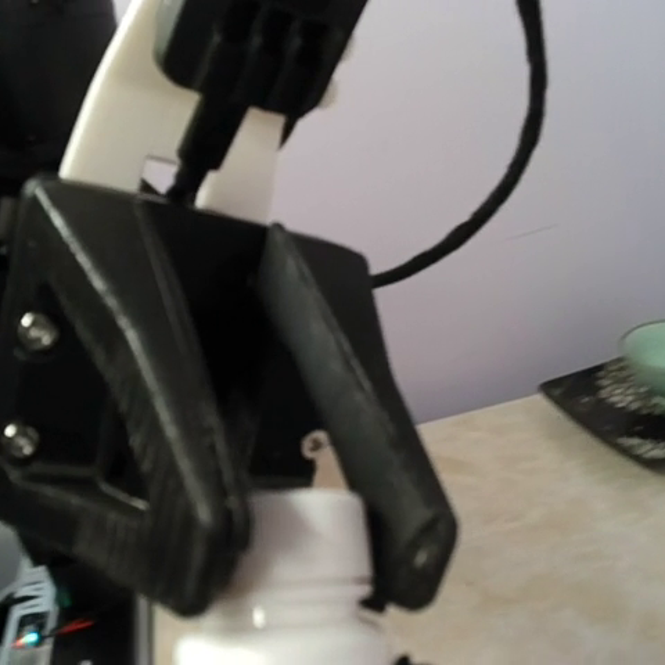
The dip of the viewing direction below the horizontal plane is 22 degrees.
